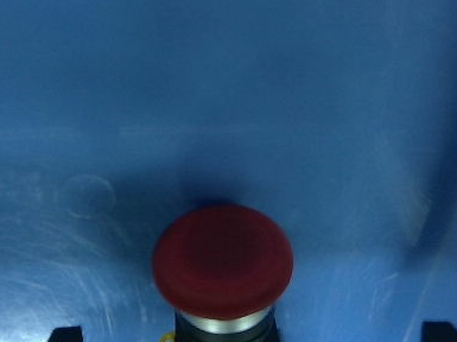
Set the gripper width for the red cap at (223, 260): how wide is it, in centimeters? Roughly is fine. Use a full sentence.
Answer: The real width of the red cap at (223, 260) is roughly 4 centimeters.
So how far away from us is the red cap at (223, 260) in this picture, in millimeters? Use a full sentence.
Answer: The distance from the camera to the red cap at (223, 260) is 148 millimeters.
